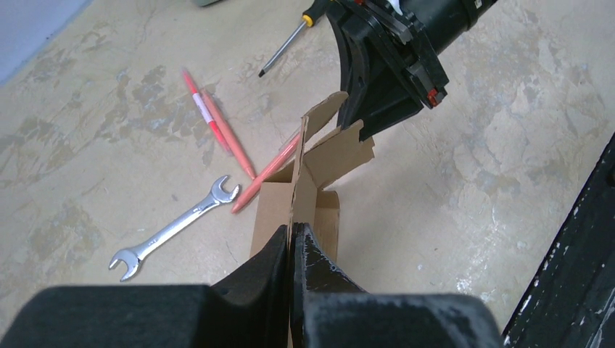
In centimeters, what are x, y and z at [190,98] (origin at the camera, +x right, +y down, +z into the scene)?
(-16.2, -10.4, 41.2)

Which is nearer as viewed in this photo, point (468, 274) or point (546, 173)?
point (468, 274)

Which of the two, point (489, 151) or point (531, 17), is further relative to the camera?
point (531, 17)

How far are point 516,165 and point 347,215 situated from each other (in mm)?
199

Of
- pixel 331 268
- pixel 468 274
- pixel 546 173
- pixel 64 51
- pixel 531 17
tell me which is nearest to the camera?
pixel 331 268

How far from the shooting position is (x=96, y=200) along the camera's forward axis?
382 millimetres

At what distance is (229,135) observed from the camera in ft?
1.251

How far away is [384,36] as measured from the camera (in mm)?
196

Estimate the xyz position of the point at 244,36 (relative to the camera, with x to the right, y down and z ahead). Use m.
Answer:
(-0.095, -0.196, 0.434)

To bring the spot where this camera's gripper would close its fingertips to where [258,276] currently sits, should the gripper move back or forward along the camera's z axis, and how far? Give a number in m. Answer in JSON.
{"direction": "back", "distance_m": 0.062}

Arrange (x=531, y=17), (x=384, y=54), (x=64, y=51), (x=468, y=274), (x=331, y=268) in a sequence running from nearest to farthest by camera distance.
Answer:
(x=331, y=268) → (x=384, y=54) → (x=468, y=274) → (x=531, y=17) → (x=64, y=51)

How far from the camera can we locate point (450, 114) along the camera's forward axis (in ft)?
1.224

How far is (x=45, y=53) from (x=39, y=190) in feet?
0.712

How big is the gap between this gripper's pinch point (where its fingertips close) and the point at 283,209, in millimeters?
111

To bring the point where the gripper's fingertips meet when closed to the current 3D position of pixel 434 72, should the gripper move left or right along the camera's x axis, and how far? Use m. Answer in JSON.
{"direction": "right", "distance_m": 0.095}

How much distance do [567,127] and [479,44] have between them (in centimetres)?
14.4

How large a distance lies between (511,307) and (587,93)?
26.9cm

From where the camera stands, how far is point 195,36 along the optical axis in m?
0.442

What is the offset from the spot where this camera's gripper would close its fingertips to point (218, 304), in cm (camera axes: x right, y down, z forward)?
(-0.5, -0.7, -10.7)

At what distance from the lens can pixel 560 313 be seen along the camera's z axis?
0.985 ft

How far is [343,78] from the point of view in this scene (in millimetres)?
258

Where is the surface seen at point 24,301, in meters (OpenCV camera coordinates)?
(-0.330, 0.144, 0.354)

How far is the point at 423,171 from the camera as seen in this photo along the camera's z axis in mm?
356

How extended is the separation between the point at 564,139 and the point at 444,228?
176mm

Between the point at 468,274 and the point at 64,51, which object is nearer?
the point at 468,274

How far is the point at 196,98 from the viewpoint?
1.315 feet

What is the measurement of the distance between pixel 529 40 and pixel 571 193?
0.653ft
